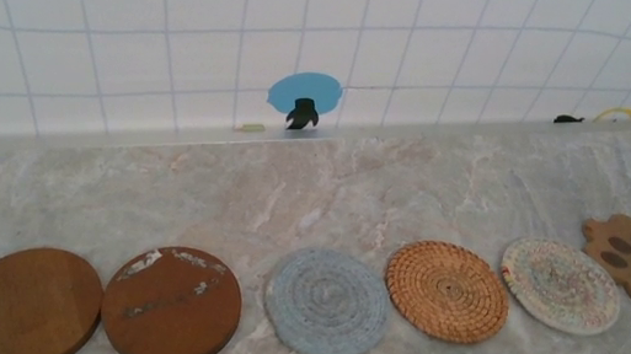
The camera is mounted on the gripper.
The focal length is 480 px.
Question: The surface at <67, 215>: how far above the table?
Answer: Its height is 0.0 cm.

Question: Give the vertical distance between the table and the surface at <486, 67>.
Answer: Its height is 6.3 cm.

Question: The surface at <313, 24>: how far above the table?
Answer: Its height is 11.4 cm.

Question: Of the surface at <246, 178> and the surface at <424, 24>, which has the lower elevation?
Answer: It's the surface at <246, 178>.

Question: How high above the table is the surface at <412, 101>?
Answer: It's 1.6 cm up.

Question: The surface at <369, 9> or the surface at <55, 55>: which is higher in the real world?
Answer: It's the surface at <369, 9>.

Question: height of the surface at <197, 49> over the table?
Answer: Its height is 8.6 cm.

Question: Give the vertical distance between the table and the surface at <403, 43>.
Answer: It's 9.4 cm up.

